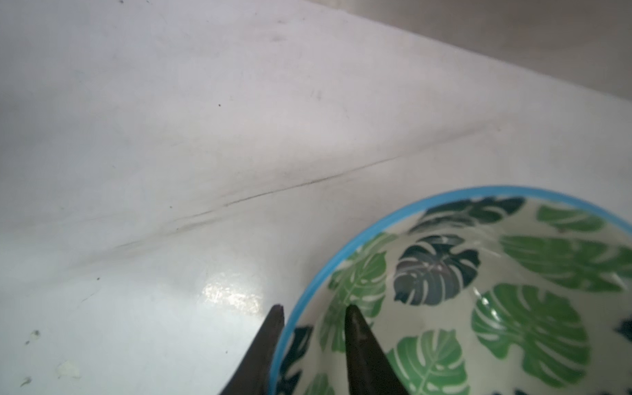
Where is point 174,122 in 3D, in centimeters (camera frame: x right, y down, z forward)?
(-6.9, -3.5, 11.0)

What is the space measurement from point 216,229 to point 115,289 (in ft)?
0.196

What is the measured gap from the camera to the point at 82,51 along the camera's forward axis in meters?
0.107

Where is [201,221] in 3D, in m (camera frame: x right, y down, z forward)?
(-0.057, 0.011, 0.114)

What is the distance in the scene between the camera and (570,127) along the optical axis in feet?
0.362

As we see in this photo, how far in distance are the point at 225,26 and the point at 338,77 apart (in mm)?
59

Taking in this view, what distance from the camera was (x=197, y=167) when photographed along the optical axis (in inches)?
4.39

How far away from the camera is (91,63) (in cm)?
10.8

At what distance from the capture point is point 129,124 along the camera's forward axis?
11.0 centimetres

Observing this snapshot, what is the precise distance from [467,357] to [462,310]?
0.065 feet

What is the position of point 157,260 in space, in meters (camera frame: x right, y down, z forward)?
(-0.080, 0.029, 0.116)

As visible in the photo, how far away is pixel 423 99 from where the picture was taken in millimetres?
109

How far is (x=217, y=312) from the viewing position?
0.391ft

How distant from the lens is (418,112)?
110 mm

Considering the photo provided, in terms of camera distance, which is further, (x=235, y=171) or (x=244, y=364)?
(x=235, y=171)

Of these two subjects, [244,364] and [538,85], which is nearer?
[244,364]

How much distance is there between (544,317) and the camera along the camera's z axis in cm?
9.3

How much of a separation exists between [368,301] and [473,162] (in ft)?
0.263

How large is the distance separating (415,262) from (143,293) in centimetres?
13.4

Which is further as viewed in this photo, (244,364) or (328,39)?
(328,39)

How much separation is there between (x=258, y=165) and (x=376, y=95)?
0.215 feet
